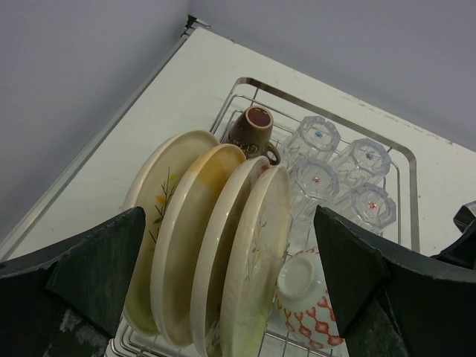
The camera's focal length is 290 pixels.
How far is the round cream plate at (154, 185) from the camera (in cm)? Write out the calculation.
True size ≈ 16.1 cm
Opposite edges: (125, 316), (184, 133)
Size in the image = sqrt((184 - 125)^2 + (316 - 133)^2) = 192 px
Depth = focal length * true size / size in the image = 290 * 16.1 / 192 = 24.3 cm
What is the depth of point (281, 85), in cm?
63.3
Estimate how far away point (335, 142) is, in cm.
42.1
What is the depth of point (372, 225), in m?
0.370
